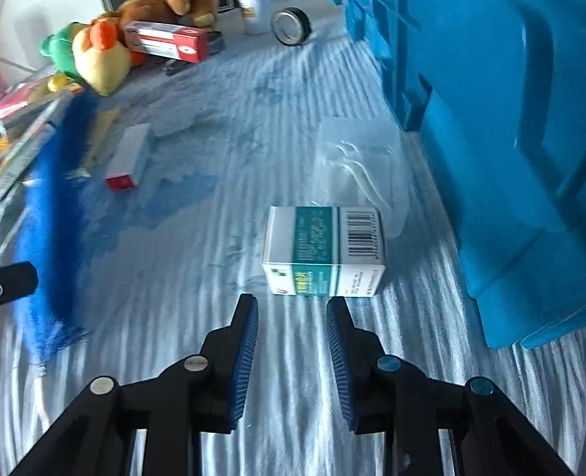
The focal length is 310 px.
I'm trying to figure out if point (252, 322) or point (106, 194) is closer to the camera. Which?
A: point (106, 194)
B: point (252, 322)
B
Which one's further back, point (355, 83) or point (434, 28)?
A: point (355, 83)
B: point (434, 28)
A
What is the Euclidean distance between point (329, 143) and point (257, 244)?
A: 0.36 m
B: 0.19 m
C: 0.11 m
C
